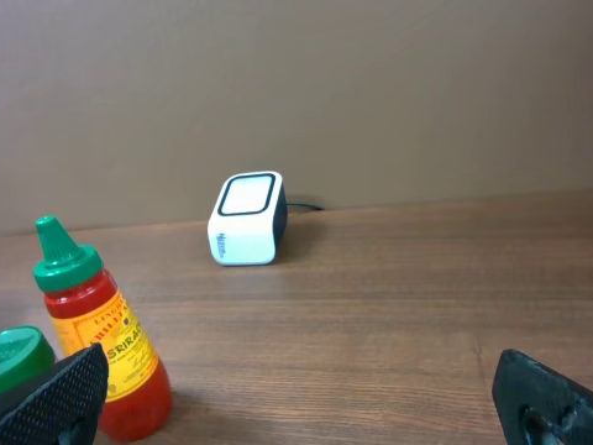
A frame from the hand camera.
Input: Say the depth of the surface at [263, 234]. Use meters. No need to be exact.
Output: around 0.50 metres
Input: Say the depth of the surface at [58, 50]. Use meters. No need to be exact.
Output: around 0.60 metres
Input: Say the depth of the surface at [268, 82]. Use meters. No need to be exact.
Output: around 0.57 metres
Input: Say the depth of the surface at [173, 98]. Use meters. No need to be exact.
Output: around 0.60 metres
Input: Say the depth of the surface at [1, 414]. Use meters. No need to be exact.
Output: around 0.06 metres
Input: Say the depth of the surface at [211, 240]. Use meters. No need to be exact.
Output: around 0.52 metres
Input: Give me the range from the camera to the surface at [539, 245]. Use meters. No need to be exact.
Output: around 0.45 metres
Input: Can you measure the surface at [1, 414] to the surface at [263, 234]? Use meters. No need to be exact.
Output: around 0.44 metres
